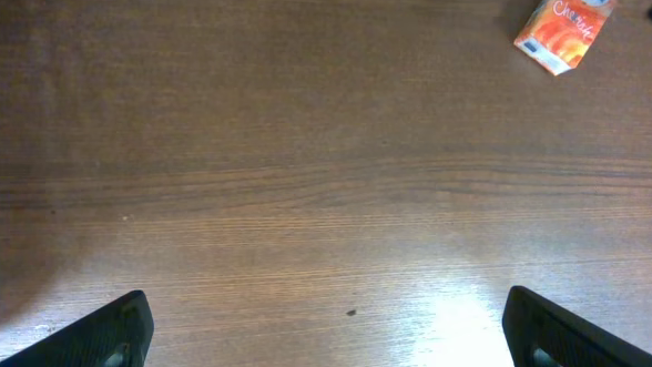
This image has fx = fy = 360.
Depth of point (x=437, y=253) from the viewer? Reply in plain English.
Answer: Approximately 33.1 centimetres.
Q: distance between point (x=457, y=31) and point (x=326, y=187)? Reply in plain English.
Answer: They're about 18.2 centimetres apart.
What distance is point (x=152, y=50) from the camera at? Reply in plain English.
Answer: About 28.0 centimetres.
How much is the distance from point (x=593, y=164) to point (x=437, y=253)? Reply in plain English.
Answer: That's roughly 18.3 centimetres.
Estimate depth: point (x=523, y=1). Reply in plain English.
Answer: Estimated at 32.4 centimetres.
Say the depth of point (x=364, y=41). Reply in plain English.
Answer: That's 30.5 centimetres.
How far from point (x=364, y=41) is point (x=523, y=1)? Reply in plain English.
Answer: Approximately 15.8 centimetres.
